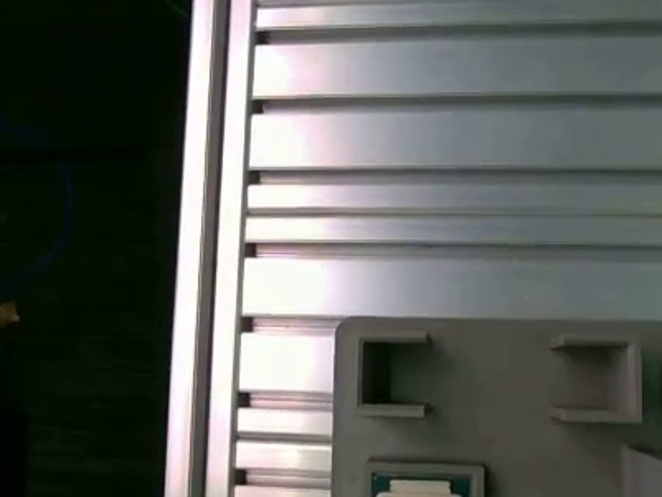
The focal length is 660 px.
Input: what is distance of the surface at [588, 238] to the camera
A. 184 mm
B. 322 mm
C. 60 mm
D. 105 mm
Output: B.
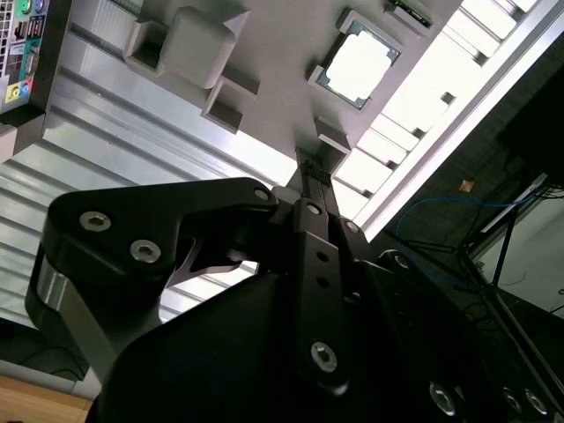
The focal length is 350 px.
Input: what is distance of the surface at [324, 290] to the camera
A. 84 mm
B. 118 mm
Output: A.
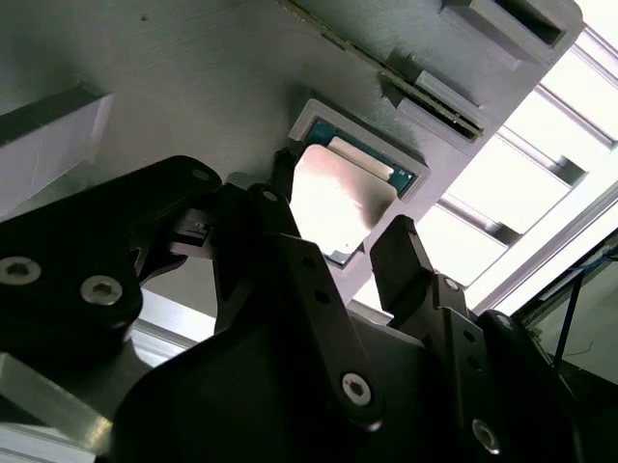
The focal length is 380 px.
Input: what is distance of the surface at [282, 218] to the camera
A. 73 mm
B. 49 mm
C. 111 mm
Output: C.
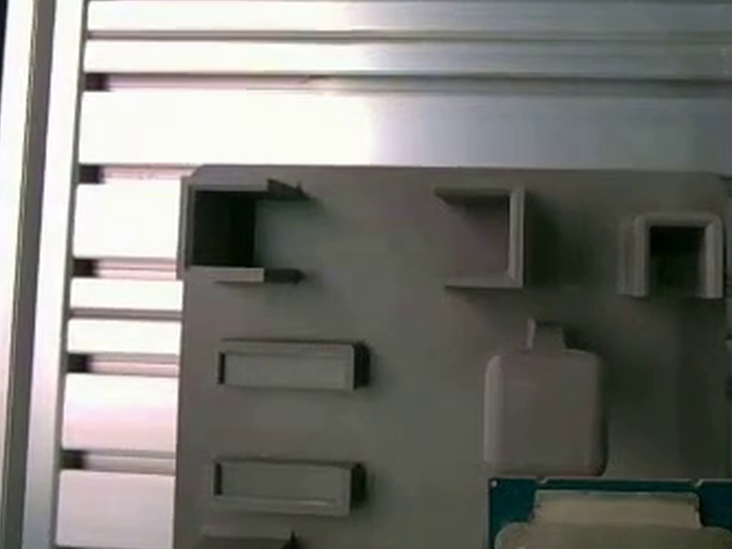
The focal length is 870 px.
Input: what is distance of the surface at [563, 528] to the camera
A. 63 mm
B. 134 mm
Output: B.
